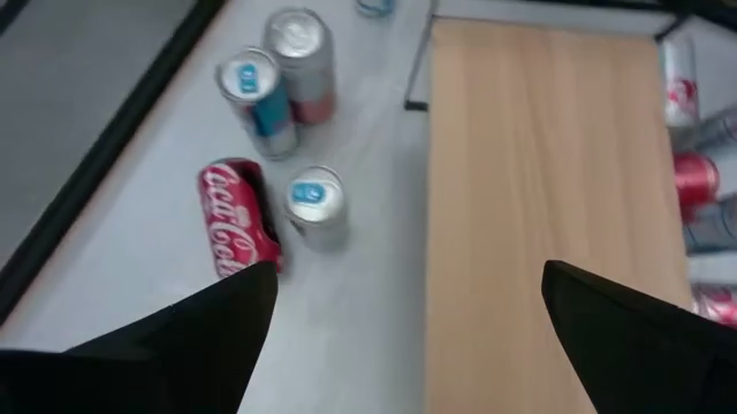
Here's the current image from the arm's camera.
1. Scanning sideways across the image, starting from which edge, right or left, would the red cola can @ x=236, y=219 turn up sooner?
left
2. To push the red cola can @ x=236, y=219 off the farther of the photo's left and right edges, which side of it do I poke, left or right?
left
